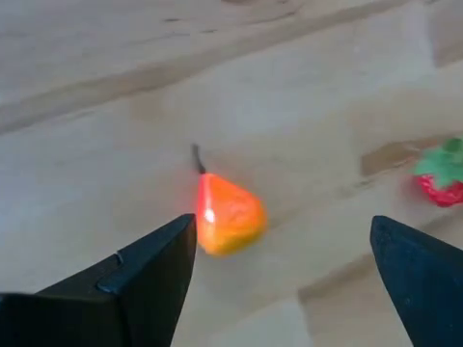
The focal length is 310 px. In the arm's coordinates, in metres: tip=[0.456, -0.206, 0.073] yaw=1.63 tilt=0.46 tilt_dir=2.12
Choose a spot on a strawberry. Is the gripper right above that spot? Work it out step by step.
Strawberry: at (449, 173)
Spot straight below the gripper: (254, 213)
Gap right in the image ≈ 0.108 m
Gap up in the image ≈ 0.013 m
Image right, in the arm's axes = (cos(yaw), sin(yaw)) = (cos(1.63), sin(1.63)) = (-0.059, 0.998)
Image up, in the arm's axes = (-sin(yaw), cos(yaw)) = (-0.998, -0.059)
Move = gap right × image right + gap up × image up = 0.108 × (-0.059, 0.998) + 0.013 × (-0.998, -0.059) = (-0.019, 0.107) m
New position = tip + move = (0.456, -0.206) + (-0.019, 0.107) = (0.437, -0.099) m
Length of the move = √((-0.019)² + 0.107²) = 0.109 m
Lined up (within 0.02 m)? 0.109 ≥ 0.02, so no
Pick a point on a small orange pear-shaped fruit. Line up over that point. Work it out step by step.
Small orange pear-shaped fruit: at (231, 217)
Spot straight below the gripper: (254, 213)
Gap right in the image ≈ -0.010 m
Gap up in the image ≈ 0.000 m
Image right, in the arm's axes = (cos(yaw), sin(yaw)) = (cos(1.63), sin(1.63)) = (-0.059, 0.998)
Image up, in the arm's axes = (-sin(yaw), cos(yaw)) = (-0.998, -0.059)
Move = gap right × image right + gap up × image up = -0.010 × (-0.059, 0.998) + 0.000 × (-0.998, -0.059) = (0.001, -0.010) m
New position = tip + move = (0.456, -0.206) + (0.001, -0.010) = (0.457, -0.216) m
Length of the move = √(0.001² + (-0.010)²) = 0.010 m
Already lined up (within 0.02 m)? 0.010 < 0.02, so yes
